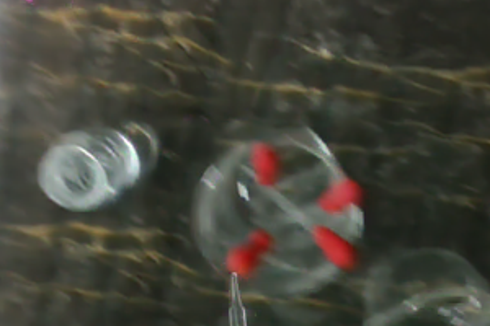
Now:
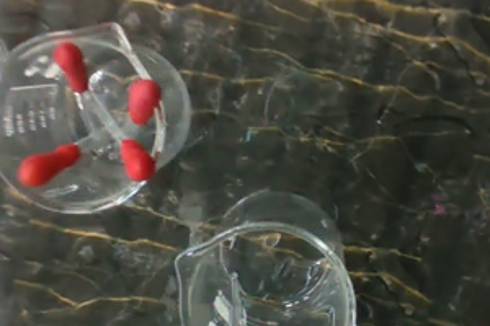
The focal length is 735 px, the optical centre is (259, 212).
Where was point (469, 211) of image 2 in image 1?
out of view
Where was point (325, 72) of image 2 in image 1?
[463, 137]
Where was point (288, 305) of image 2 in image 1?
out of view
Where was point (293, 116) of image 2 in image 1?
[433, 178]
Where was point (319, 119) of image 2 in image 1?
[458, 180]
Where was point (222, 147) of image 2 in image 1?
[370, 211]
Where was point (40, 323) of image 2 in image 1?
out of view
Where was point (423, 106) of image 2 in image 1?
out of view
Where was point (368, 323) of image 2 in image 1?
out of view
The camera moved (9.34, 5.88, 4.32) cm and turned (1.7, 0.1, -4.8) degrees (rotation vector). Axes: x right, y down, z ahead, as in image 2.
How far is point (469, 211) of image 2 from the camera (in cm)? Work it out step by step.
Same point in image 1: out of view, so can't triangulate
Estimated depth ≈ 44.0 cm
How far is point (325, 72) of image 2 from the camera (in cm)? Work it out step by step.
Same point in image 1: (463, 137)
Lens distortion: small
Without the rotation = (463, 137) rotated by (-1.7, -0.1, 4.8) degrees = (466, 176)
Parallax in x = 466 - 325 = 141 px
Pixels from centre = 466 - 259 = 207 px
Depth = (focal length · move right - pixels from centre · move ahead) / parallax = (735 · 9.34 - 207 · 4.32) / 141 = (6864.9 - 894.24) / 141 = 5970.66 / 141 = 42.3 cm
